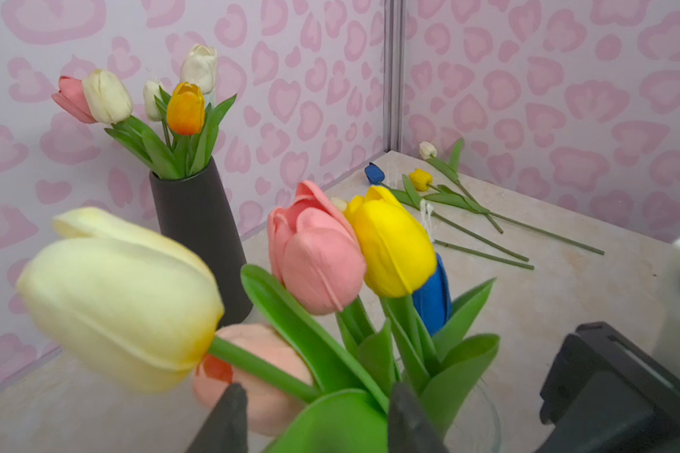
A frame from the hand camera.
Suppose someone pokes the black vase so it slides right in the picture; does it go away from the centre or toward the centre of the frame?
toward the centre

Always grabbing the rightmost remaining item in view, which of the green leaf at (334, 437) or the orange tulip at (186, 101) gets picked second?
the orange tulip

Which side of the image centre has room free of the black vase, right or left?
right

